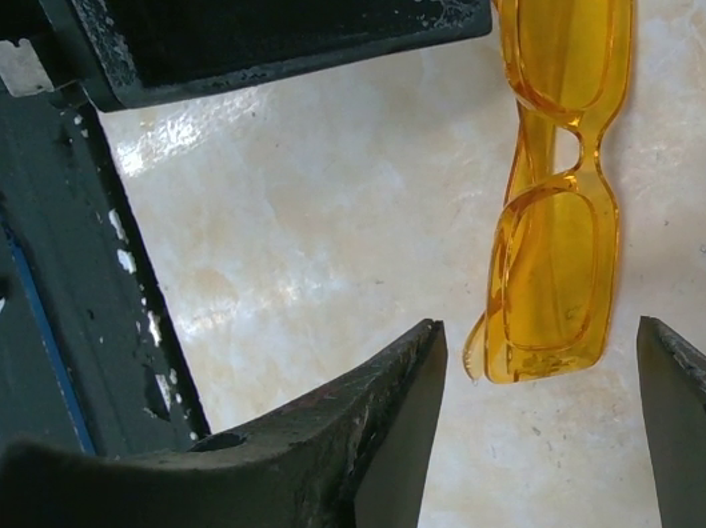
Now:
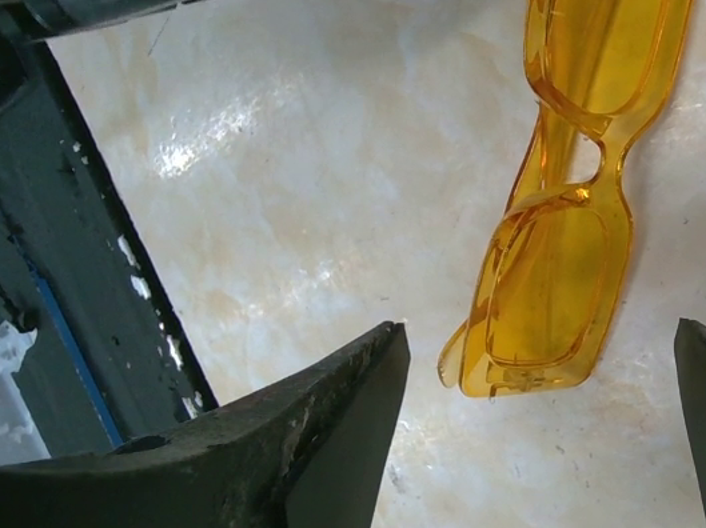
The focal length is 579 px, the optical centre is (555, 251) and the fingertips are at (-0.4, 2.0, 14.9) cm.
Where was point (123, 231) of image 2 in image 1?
[115, 204]
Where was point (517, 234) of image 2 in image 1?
[517, 223]
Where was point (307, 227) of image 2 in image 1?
[310, 210]
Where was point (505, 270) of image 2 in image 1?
[511, 260]
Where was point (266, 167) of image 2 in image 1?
[275, 151]
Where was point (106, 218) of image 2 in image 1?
[98, 190]
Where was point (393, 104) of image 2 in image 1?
[408, 103]
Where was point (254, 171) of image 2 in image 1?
[262, 154]
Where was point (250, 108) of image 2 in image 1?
[266, 95]
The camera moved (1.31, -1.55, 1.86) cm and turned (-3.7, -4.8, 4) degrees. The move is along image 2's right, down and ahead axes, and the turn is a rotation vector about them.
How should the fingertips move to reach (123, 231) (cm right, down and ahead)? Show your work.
Same point in image 1: (115, 204)
Lens distortion: small
With the camera's turn undone = (115, 204) rotated by (3.7, 4.8, -4) degrees = (182, 198)
Shift in x = 182 - 123 = 59 px
Pixels from centre = 182 - 555 = -373 px
Depth = (focal length * move right - pixels from centre * move ahead) / shift = (579 * 1.31 - (-373) * 1.86) / 59 = (758.49 - (-693.78)) / 59 = 1452.27 / 59 = 24.6 cm
Right of the camera ≈ -18.6 cm
Down from the camera ≈ -0.9 cm
From the fingertips = (right, down, depth) - fingertips = (-18.6, -0.9, 24.6) - (-0.4, 2.0, 14.9) = (-18.2, -2.9, 9.7) cm
If I closed now, would that point be between the fingertips? no
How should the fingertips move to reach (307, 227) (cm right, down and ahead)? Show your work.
Same point in image 1: (310, 210)
Lens distortion: small
With the camera's turn undone = (310, 210) rotated by (3.7, 4.8, -4) degrees = (361, 189)
Shift in x = 361 - 307 = 54 px
Pixels from centre = 361 - 555 = -194 px
Depth = (focal length * move right - pixels from centre * move ahead) / shift = (579 * 1.31 - (-194) * 1.86) / 54 = (758.49 - (-360.84)) / 54 = 1119.33 / 54 = 20.7 cm
Right of the camera = (x - centre x) * depth / focal length = (307 - 555) * 20.7 / 579 = -8.9 cm
Down from the camera = (y - centre y) * depth / focal length = (227 - 251) * 20.7 / 579 = -0.9 cm
From the fingertips = (right, down, depth) - fingertips = (-8.9, -0.9, 20.7) - (-0.4, 2.0, 14.9) = (-8.5, -2.9, 5.8) cm
If I closed now, would that point be between the fingertips? no
